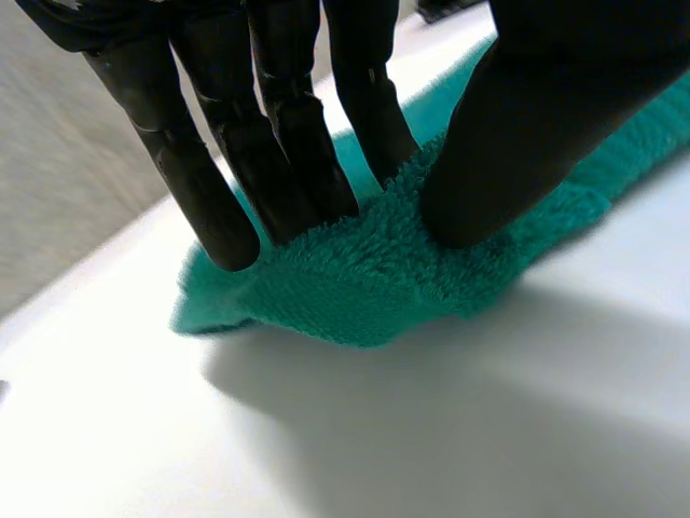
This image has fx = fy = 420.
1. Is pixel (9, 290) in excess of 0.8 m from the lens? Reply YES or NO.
NO
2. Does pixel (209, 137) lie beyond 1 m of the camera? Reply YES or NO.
NO
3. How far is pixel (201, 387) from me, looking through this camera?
0.164 m
